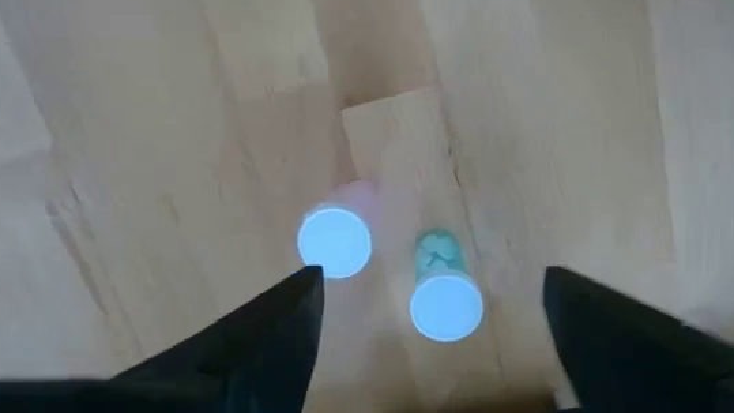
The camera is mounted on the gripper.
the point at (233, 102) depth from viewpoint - 8.3 in.
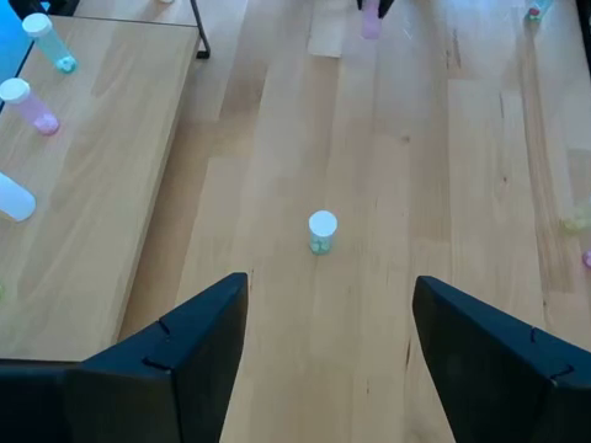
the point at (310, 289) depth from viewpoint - 16.3 in.
